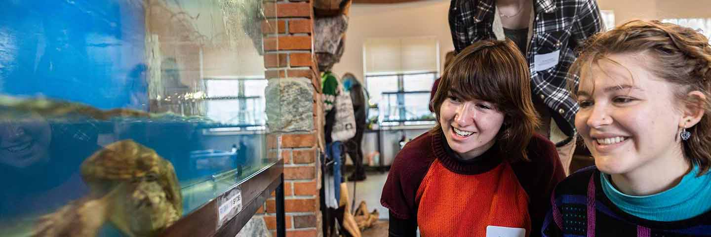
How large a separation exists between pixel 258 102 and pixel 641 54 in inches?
40.9

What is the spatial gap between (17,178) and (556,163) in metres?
1.15

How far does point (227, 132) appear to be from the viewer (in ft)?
2.92

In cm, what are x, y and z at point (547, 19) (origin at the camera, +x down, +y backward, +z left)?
(-33, -132, -64)

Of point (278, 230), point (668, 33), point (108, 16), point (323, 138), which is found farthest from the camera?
point (323, 138)

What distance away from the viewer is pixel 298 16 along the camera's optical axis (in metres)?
1.98

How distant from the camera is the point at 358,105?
568 centimetres

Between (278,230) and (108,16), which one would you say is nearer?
(108,16)

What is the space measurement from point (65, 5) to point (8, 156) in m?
0.14

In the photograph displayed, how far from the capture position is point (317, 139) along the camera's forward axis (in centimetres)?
222

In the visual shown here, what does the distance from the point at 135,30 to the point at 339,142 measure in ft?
9.08

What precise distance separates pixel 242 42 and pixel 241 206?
457 mm

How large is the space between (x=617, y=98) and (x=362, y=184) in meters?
5.20

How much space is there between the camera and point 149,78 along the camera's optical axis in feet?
1.63

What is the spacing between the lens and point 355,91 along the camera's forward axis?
5.64 metres

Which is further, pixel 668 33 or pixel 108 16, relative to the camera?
pixel 668 33

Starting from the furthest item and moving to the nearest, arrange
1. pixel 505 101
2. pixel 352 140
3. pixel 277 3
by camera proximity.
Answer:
pixel 352 140 > pixel 277 3 > pixel 505 101

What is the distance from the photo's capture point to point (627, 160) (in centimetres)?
75

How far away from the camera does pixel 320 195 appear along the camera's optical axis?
2475 mm

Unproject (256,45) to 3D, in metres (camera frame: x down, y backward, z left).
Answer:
(-0.25, -1.36, 0.34)

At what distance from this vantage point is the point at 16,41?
0.94ft

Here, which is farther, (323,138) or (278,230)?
(323,138)

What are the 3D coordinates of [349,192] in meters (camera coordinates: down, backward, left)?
(0.97, -5.20, 0.08)
